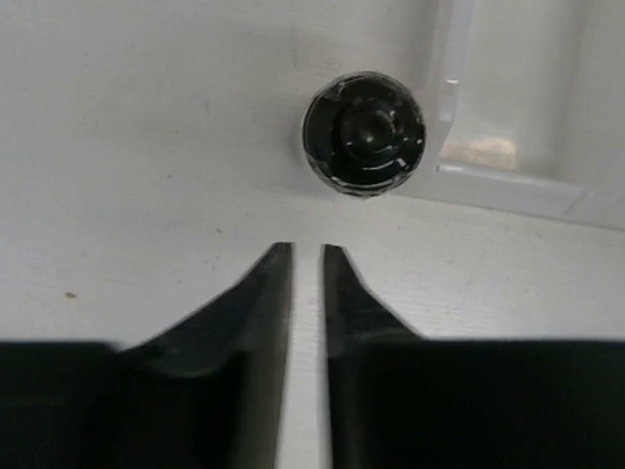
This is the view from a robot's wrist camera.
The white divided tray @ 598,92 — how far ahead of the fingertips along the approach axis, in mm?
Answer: 173 mm.
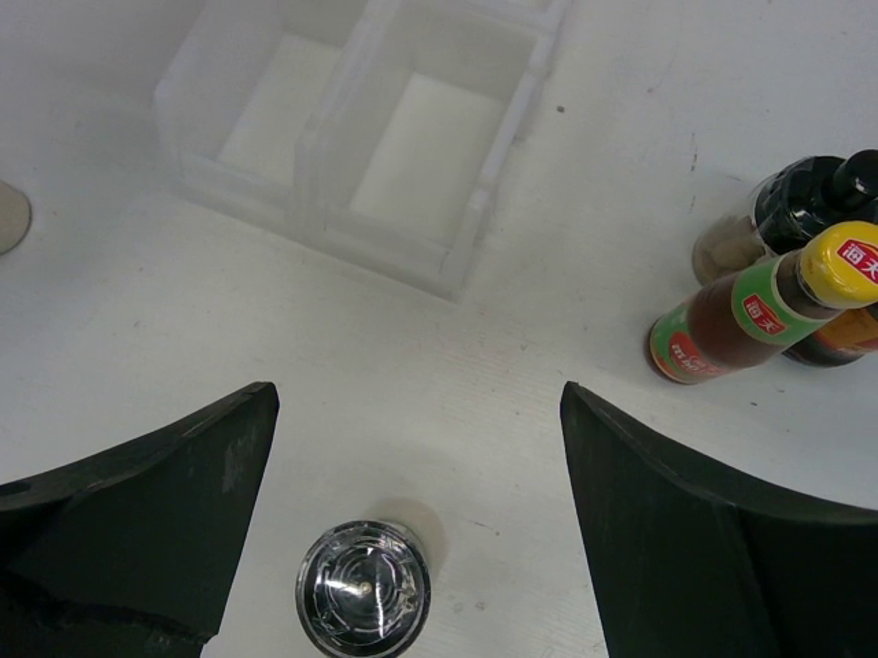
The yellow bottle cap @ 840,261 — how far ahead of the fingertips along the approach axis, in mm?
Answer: 70 mm.
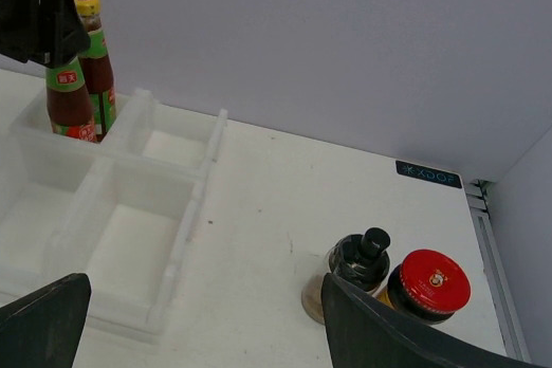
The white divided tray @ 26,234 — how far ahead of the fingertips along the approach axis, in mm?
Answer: 239 mm.
